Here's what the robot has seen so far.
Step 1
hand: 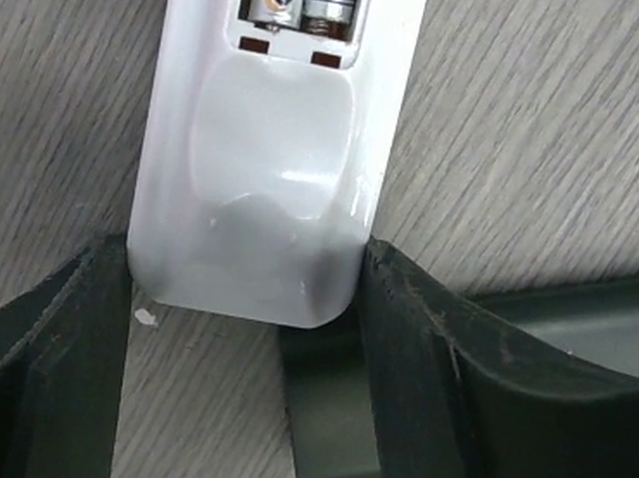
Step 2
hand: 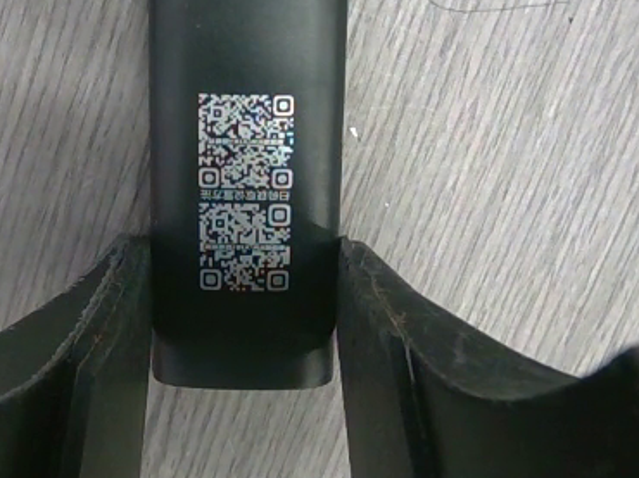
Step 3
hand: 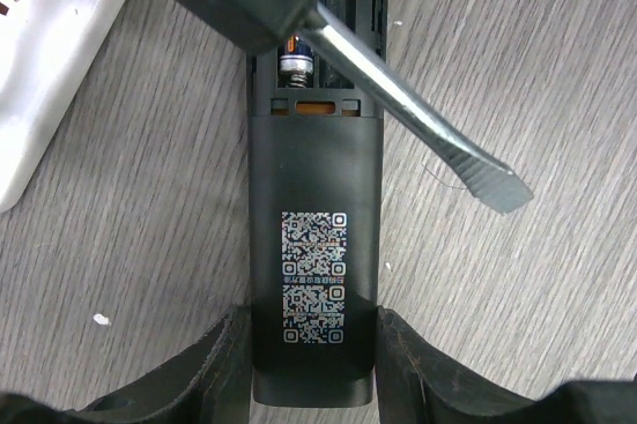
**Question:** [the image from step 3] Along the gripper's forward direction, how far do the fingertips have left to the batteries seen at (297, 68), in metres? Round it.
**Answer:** about 0.04 metres

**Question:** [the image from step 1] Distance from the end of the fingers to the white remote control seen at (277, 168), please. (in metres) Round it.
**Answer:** about 0.03 metres

